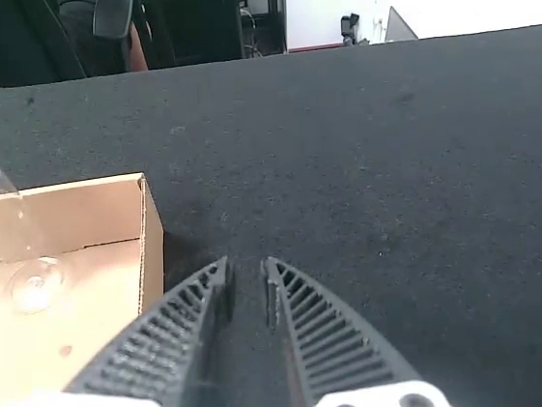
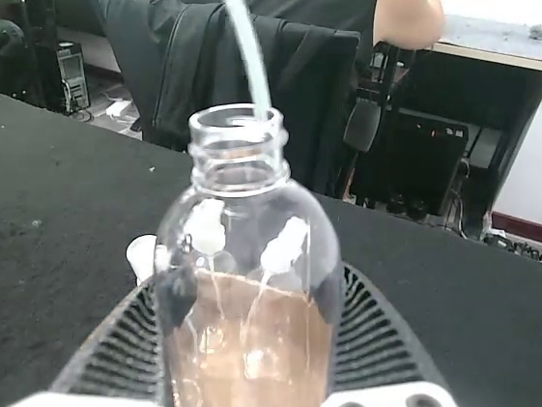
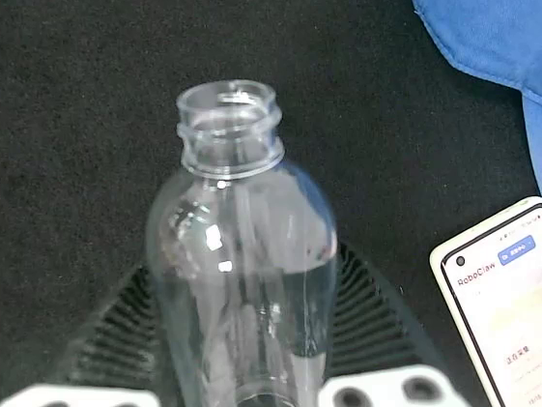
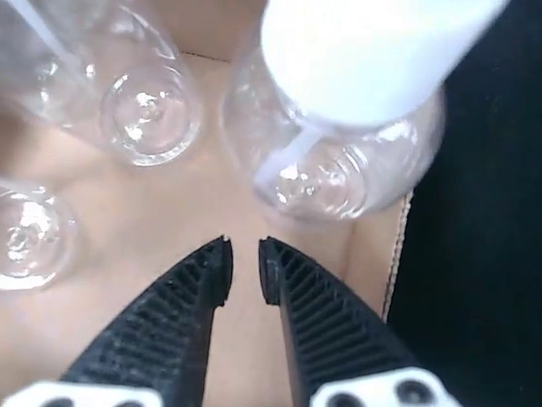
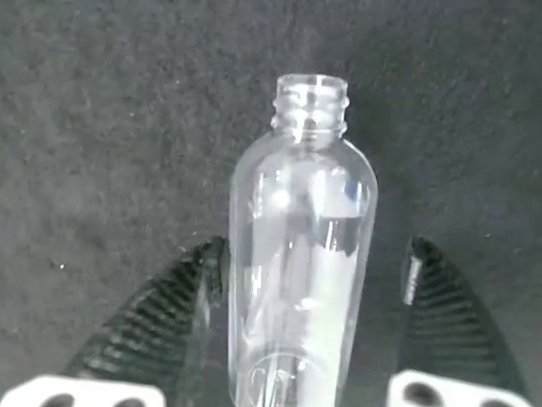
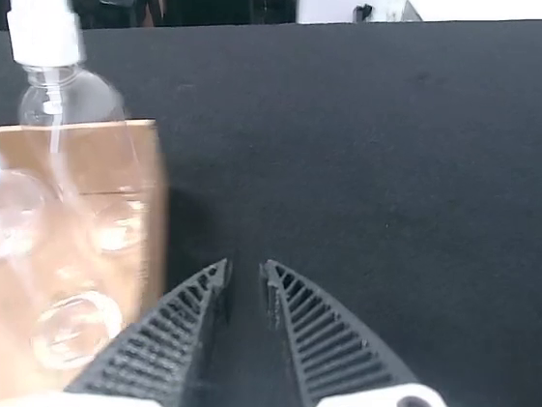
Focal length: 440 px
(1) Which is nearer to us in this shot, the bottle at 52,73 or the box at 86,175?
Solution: The bottle
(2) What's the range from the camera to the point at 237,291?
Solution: 22.8 centimeters
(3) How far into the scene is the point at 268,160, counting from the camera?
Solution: 29.3 centimeters
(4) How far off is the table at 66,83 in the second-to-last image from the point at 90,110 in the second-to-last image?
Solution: 1.1 centimeters
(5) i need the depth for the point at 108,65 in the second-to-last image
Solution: 13.6 centimeters
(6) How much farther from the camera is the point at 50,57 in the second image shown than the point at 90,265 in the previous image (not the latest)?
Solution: 170.2 centimeters
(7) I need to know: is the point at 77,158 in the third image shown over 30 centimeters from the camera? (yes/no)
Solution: No
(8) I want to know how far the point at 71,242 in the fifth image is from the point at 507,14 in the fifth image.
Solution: 16.2 centimeters
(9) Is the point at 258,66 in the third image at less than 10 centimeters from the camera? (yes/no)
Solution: No
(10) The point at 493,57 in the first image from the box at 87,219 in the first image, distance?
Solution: 33.7 centimeters
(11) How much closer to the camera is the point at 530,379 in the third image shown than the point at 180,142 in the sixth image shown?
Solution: 8.3 centimeters
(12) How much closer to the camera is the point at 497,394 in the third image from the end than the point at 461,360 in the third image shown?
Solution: 5.7 centimeters
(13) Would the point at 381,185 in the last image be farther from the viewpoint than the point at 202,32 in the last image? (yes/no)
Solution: No
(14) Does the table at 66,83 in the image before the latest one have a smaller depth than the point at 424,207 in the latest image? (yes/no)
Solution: Yes
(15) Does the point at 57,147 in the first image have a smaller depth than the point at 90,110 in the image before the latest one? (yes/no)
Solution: No
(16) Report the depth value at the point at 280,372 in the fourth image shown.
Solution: 15.9 centimeters
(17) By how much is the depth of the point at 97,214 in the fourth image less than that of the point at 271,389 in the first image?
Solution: 4.5 centimeters
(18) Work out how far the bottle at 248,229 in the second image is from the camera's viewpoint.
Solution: 10.4 centimeters
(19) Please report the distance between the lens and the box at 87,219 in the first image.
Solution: 26.6 centimeters
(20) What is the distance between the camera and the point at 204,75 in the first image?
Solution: 38.9 centimeters
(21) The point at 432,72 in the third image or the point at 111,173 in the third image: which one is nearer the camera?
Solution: The point at 111,173 in the third image
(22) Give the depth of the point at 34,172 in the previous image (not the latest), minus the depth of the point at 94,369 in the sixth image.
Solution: 6.9 centimeters
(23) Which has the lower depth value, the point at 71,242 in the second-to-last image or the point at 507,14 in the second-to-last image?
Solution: The point at 507,14 in the second-to-last image
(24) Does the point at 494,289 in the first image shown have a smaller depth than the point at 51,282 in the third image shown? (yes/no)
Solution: No
